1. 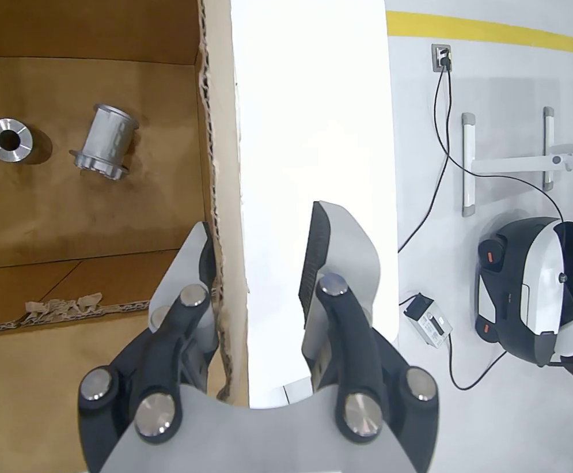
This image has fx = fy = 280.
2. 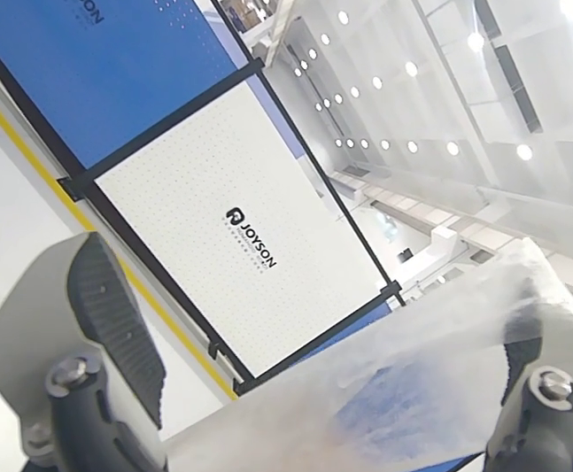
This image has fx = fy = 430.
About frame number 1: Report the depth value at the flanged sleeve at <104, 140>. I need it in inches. Roughly 11.1in.
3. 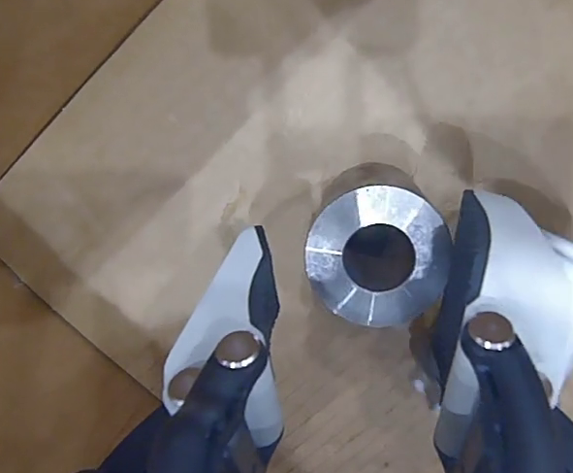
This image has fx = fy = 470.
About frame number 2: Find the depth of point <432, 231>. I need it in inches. Looks like 494.1in.
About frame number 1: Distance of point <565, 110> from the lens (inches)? About 60.3in.
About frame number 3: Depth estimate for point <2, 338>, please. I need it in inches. 6.8in.
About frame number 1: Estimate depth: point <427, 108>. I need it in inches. Estimated at 46.1in.
